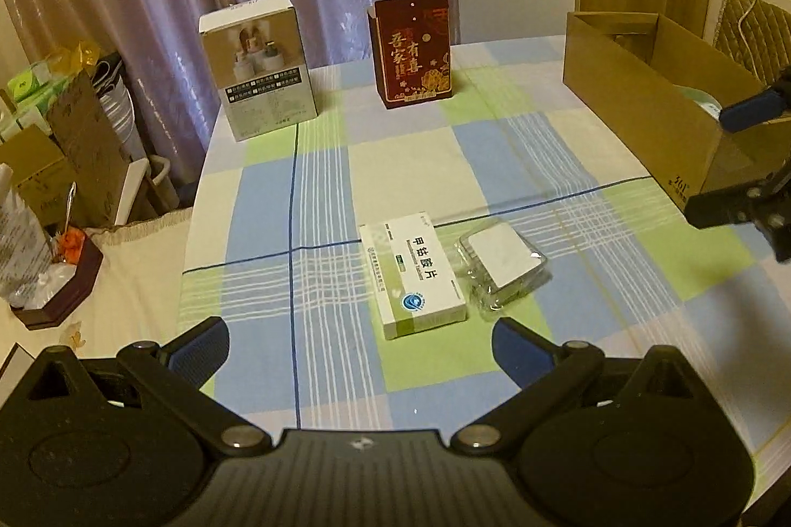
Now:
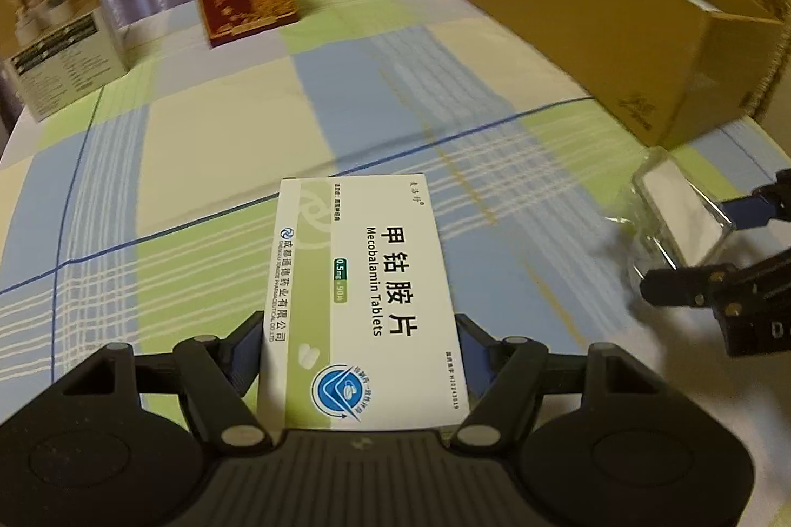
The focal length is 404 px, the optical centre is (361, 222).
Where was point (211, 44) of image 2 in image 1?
[386, 106]
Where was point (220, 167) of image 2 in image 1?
[413, 200]
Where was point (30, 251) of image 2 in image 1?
[259, 236]
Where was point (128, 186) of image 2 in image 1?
[344, 203]
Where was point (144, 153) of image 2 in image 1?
[352, 183]
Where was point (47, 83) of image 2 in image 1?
[253, 113]
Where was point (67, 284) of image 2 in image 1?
[303, 261]
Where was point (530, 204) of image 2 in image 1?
[602, 244]
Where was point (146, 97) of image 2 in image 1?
[342, 140]
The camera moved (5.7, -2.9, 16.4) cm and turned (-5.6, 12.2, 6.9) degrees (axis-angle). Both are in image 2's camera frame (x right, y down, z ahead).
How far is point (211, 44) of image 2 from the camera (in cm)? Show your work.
Match in image 1: (386, 106)
Lens distortion: too large to triangulate
Depth ≈ 38.4 cm
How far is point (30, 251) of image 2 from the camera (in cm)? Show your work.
Match in image 1: (259, 236)
Lens distortion: too large to triangulate
Depth ≈ 23.2 cm
